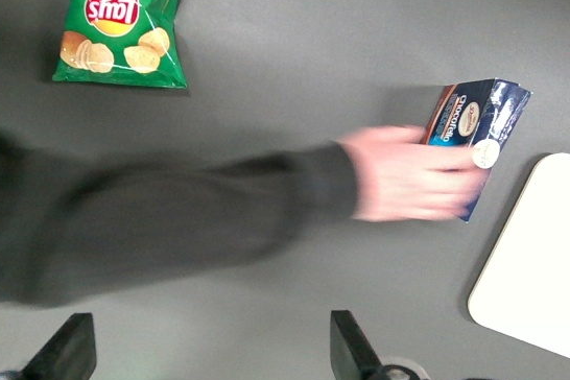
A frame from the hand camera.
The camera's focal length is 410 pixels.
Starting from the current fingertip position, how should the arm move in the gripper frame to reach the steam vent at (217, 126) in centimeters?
No steam vent visible

